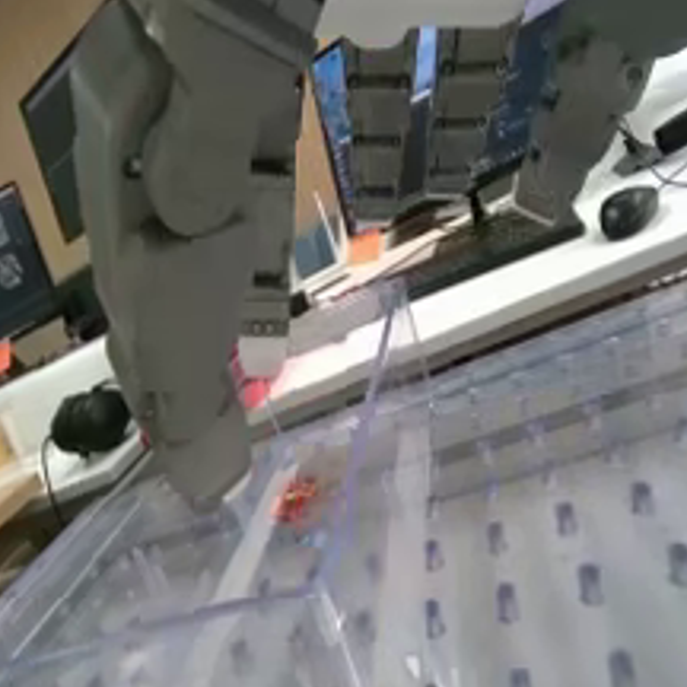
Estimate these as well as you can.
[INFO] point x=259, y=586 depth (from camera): 7.4 in
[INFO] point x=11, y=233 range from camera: 52.1 in
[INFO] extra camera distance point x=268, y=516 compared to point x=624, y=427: 2.2 in
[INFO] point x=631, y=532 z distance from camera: 5.3 in
